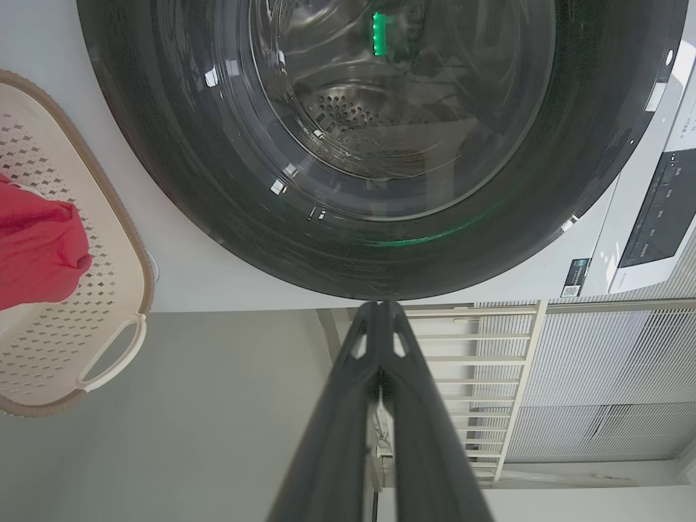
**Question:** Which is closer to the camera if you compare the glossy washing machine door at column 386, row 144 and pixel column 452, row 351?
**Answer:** The glossy washing machine door at column 386, row 144

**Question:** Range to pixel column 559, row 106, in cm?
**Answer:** 28.0cm

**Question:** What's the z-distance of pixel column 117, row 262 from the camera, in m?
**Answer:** 0.443m

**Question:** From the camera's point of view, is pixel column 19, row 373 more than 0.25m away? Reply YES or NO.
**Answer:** YES

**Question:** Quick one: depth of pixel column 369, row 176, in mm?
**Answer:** 386mm

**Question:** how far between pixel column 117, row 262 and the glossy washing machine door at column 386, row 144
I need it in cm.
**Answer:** 34.8cm

